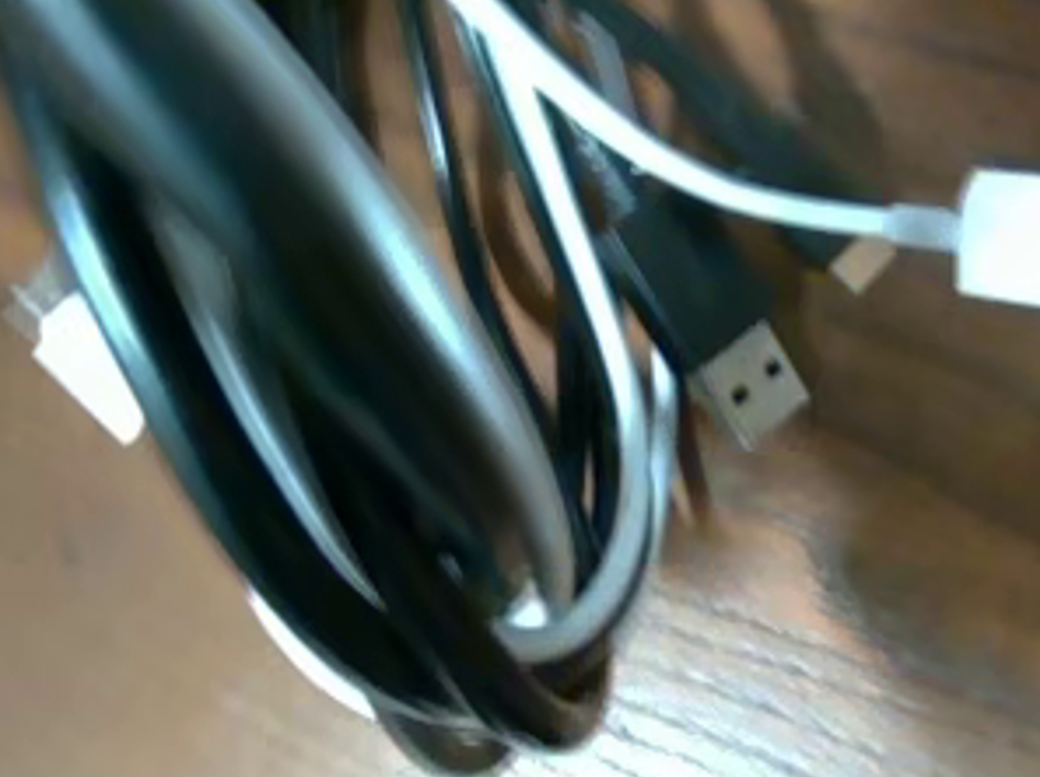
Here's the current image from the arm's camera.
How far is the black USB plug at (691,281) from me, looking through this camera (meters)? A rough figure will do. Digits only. 0.14
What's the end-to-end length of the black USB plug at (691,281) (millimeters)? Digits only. 34
